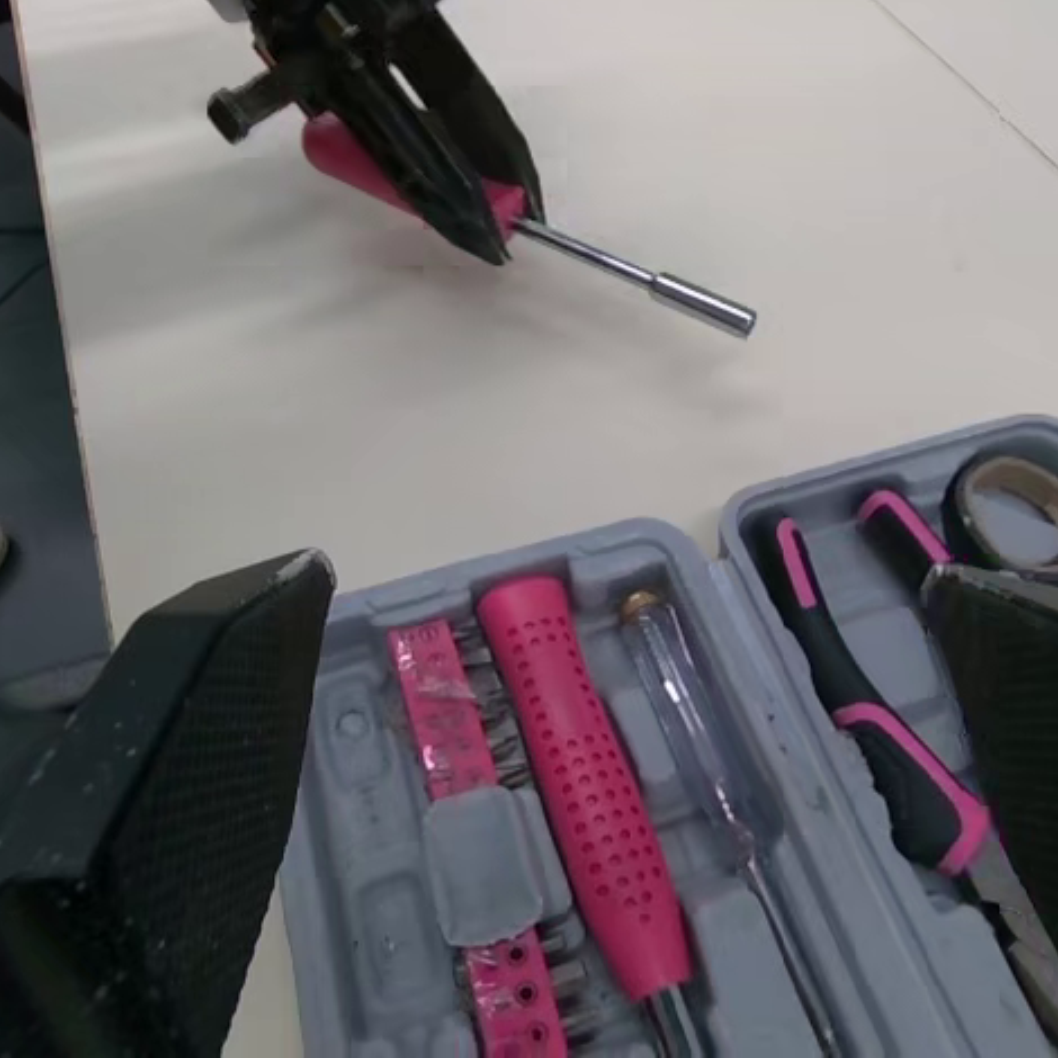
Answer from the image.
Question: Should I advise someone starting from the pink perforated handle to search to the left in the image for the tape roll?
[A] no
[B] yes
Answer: A

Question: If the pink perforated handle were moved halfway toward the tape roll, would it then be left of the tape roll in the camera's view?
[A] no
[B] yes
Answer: B

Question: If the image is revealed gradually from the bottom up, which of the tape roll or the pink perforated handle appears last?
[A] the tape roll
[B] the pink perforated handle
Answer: A

